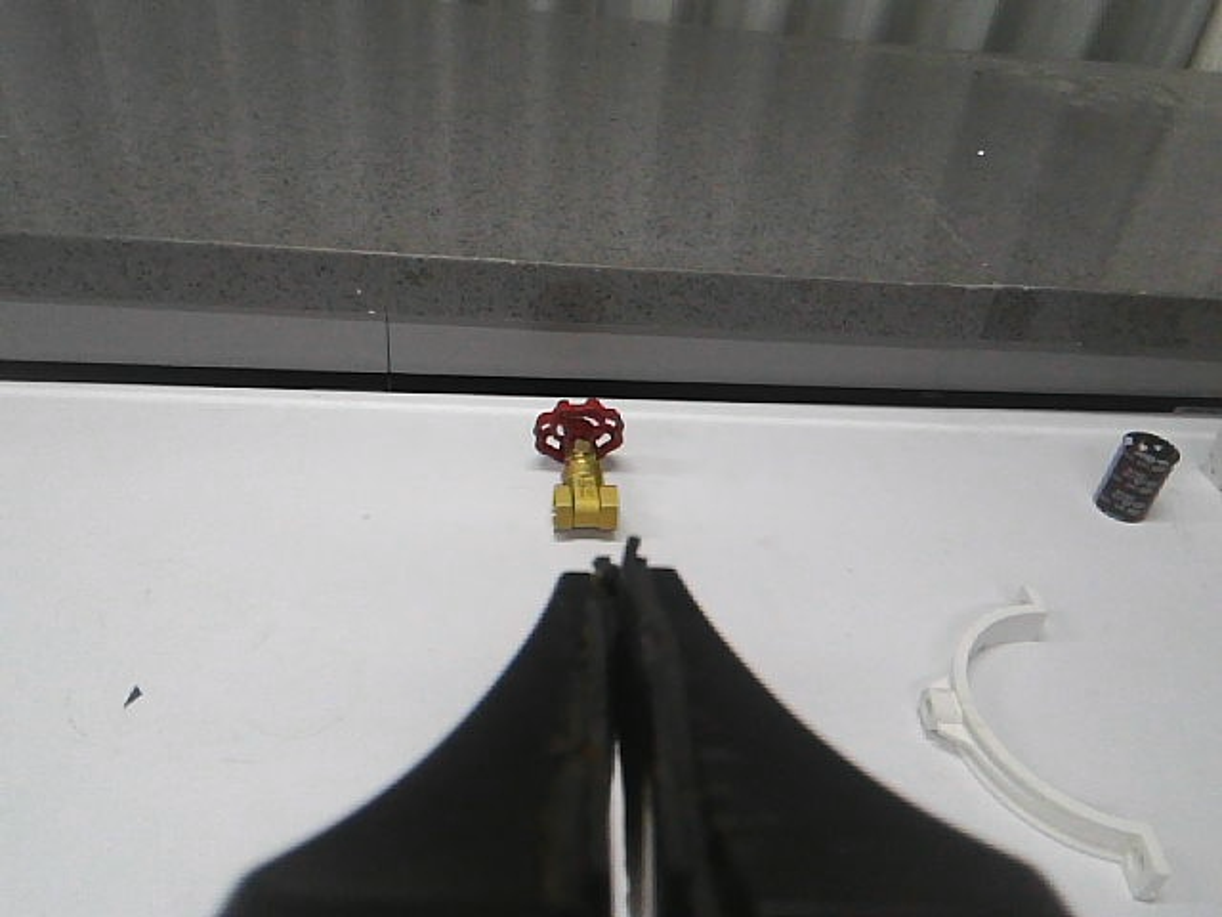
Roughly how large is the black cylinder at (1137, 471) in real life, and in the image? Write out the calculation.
Real size: about 5.4 cm
Endpoints: (1111, 517), (1158, 436)
Size in pixels = sqrt((1158 - 1111)^2 + (517 - 436)^2) = 94 px
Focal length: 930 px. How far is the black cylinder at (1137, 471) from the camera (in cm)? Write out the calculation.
Depth = focal length * real size / size in pixels = 930 * 5.4 / 94 = 53.4 cm
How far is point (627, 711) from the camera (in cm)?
10.8
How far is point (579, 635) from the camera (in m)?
0.10
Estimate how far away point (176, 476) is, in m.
0.51
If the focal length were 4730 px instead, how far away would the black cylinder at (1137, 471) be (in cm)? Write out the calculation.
Depth = focal length * real size / size in pixels = 4730 * 5.4 / 94 = 271.7 cm
